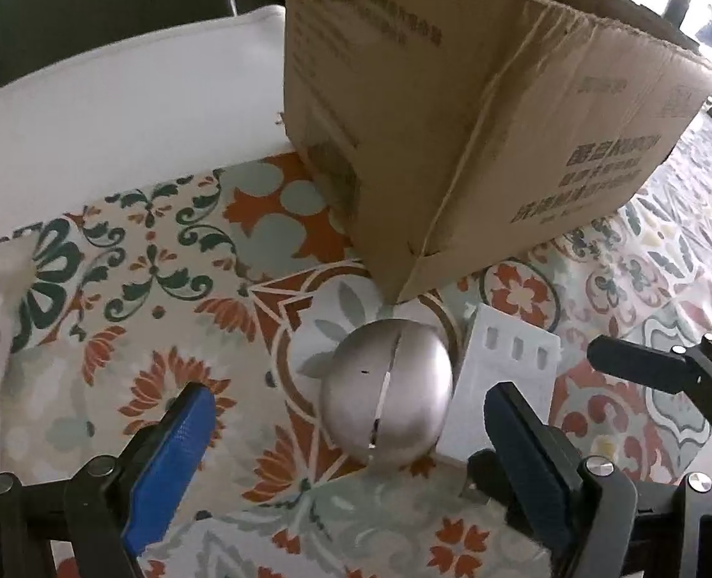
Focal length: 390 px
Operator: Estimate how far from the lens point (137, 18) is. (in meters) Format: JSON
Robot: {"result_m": 0.350}
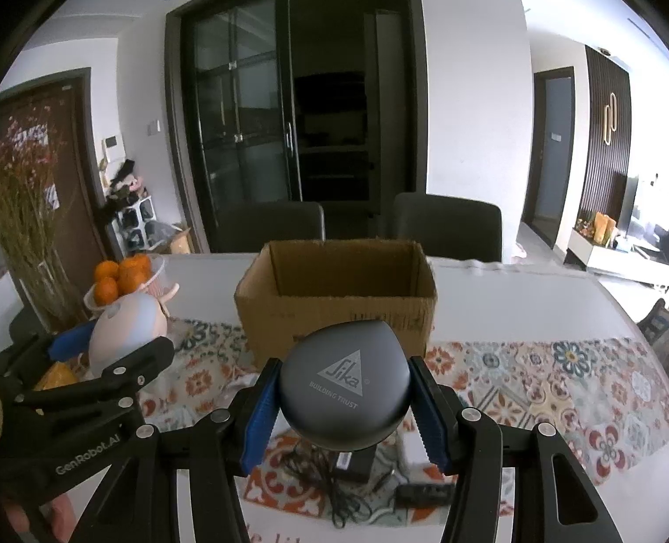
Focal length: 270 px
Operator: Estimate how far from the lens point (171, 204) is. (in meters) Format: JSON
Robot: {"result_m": 1.653}
